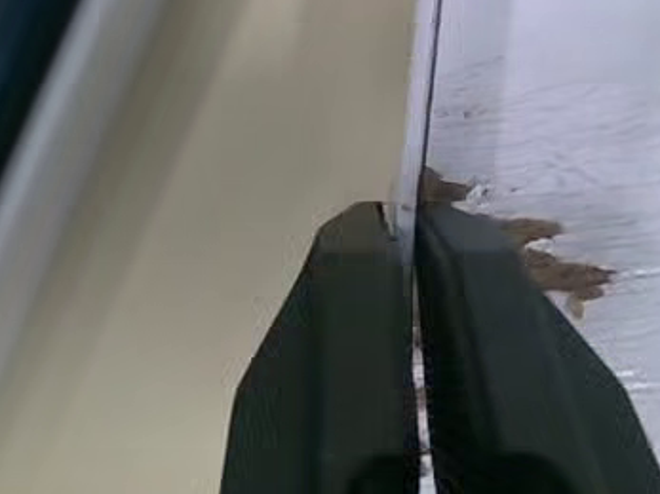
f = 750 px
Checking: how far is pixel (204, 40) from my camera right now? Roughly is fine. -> Roughly 5 inches from the viewpoint.
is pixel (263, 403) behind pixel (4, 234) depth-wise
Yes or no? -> no
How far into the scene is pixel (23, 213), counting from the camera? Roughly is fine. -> I'd estimate 5 inches.
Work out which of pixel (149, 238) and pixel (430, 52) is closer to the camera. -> I'd say pixel (430, 52).
